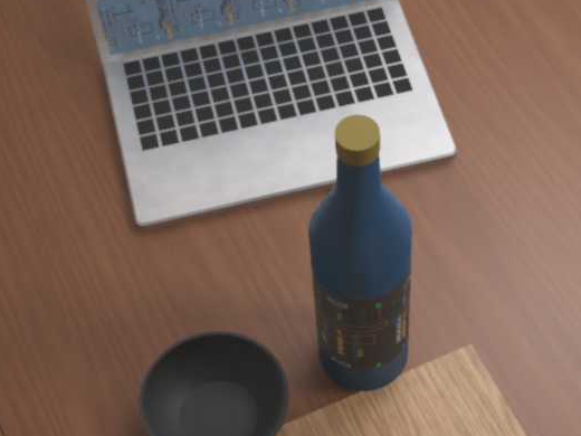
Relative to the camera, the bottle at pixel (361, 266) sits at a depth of 940 mm.
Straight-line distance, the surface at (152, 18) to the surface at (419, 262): 356 mm.
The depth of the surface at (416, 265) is 1163 mm.
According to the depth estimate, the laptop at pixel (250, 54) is 1296 mm from the camera.
